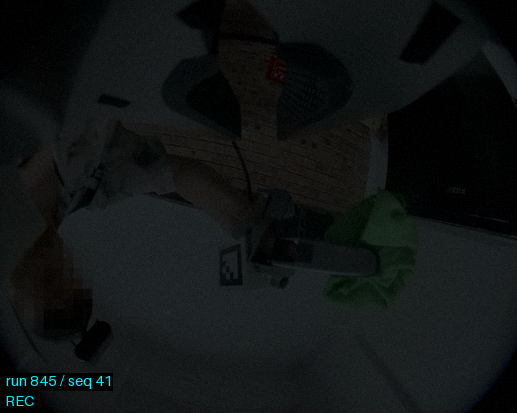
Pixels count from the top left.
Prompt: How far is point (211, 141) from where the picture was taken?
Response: 65 centimeters.

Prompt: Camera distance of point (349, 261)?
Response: 8 centimeters.

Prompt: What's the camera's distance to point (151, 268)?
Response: 58 centimeters.

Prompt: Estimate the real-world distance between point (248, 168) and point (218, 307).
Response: 83 centimeters.

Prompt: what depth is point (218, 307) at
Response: 62 centimeters.

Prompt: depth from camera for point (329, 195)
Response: 73 centimeters.

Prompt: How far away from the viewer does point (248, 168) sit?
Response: 68 centimeters.

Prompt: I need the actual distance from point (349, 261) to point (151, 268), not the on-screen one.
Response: 91 centimeters.

